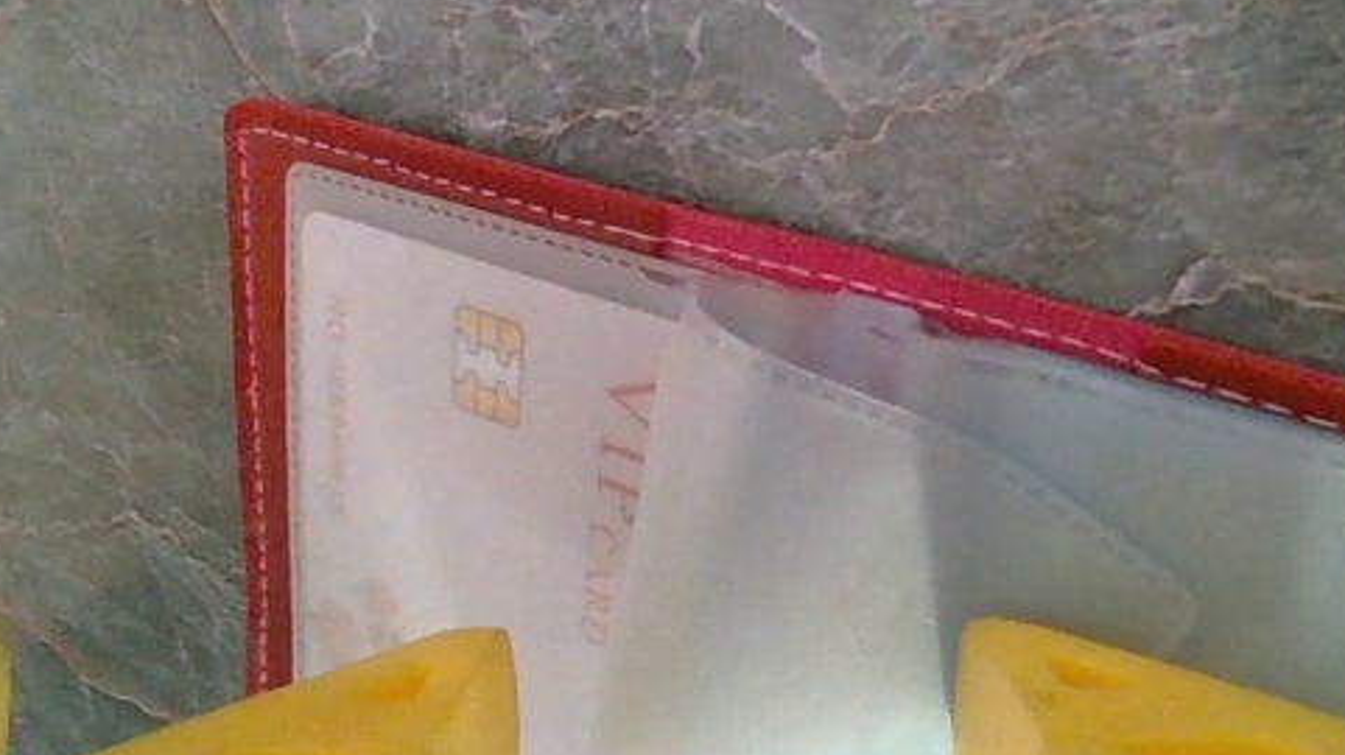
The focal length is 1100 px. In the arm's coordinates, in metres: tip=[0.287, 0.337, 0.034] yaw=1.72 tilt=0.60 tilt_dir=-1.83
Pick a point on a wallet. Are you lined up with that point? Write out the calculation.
Wallet: at (731, 462)
Where the gripper would land if it went straight down: (771, 632)
Gap right in the picture: about -0.005 m
Gap up in the picture: about 0.016 m
Picture right, in the arm's axes = (cos(yaw), sin(yaw)) = (cos(1.72), sin(1.72)) = (-0.149, 0.989)
Picture up, in the arm's axes = (-sin(yaw), cos(yaw)) = (-0.989, -0.149)
Move = gap right * picture right + gap up * picture up = -0.005 * (-0.149, 0.989) + 0.016 * (-0.989, -0.149) = (-0.015, -0.007) m
Target = tip + move = (0.287, 0.337) + (-0.015, -0.007) = (0.272, 0.330) m
Distance to move = sqrt((-0.015)^2 + (-0.007)^2) = 0.017 m
Lined up (within 0.02 m)? 0.017 < 0.02, so yes
